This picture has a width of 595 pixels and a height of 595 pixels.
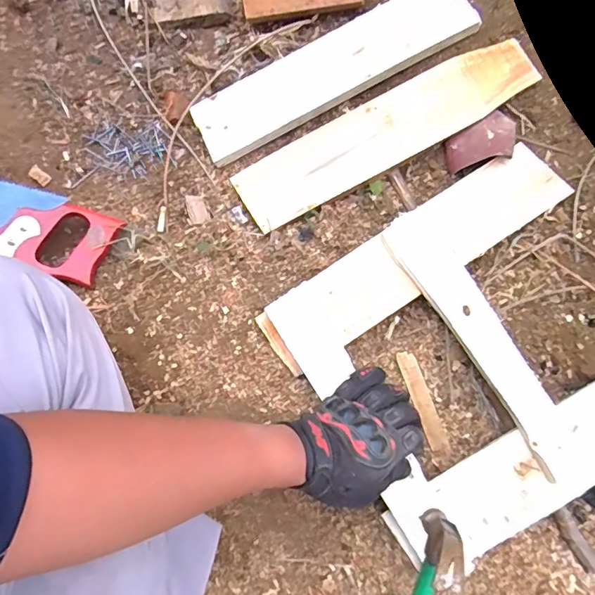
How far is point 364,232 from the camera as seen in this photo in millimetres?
609

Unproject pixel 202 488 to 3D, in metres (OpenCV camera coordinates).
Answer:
(-0.069, 0.138, 0.339)

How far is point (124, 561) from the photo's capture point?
0.369 metres

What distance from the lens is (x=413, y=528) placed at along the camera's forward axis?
1.638 ft

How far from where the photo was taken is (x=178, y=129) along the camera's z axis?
62.9 cm

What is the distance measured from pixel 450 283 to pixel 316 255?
16.5 cm

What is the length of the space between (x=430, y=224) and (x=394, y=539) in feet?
1.177

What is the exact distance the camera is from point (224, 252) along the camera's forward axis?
58.5 centimetres

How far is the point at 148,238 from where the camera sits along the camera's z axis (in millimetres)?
576

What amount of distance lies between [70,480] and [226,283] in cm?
33.0

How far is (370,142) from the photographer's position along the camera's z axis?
0.594 metres

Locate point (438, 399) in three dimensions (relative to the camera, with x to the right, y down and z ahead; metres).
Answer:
(0.168, 0.122, 0.562)

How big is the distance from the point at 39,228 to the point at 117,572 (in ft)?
1.197

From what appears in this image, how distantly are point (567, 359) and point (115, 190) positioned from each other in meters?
0.589

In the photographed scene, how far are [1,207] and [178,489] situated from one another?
0.401 m

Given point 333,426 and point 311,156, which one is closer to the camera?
point 333,426

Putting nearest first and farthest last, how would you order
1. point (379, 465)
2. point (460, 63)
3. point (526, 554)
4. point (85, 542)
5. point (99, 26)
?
point (85, 542)
point (379, 465)
point (526, 554)
point (460, 63)
point (99, 26)

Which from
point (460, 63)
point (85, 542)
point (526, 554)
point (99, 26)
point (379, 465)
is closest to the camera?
point (85, 542)

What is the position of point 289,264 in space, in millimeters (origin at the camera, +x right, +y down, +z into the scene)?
(-10, -41, 594)

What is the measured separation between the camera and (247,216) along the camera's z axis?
60.3 centimetres

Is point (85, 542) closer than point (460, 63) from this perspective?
Yes

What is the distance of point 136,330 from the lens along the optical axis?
541mm

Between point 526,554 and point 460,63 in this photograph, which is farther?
point 460,63
